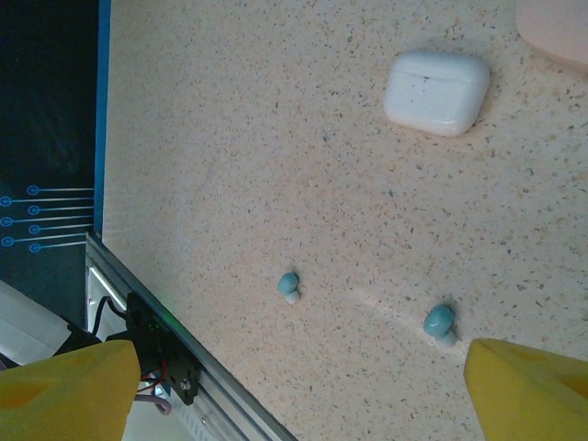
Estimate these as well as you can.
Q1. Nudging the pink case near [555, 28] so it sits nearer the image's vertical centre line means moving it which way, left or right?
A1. left

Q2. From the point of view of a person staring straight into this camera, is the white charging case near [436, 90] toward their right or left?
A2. left

